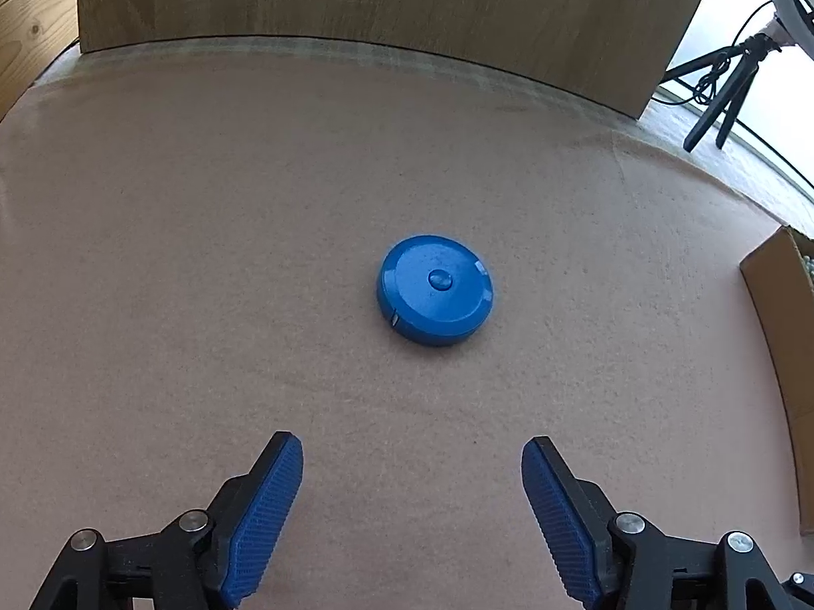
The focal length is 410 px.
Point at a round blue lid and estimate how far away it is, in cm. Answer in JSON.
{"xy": [434, 287], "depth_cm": 16.8}
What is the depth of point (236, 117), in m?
0.202
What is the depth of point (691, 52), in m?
0.363
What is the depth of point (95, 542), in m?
0.058
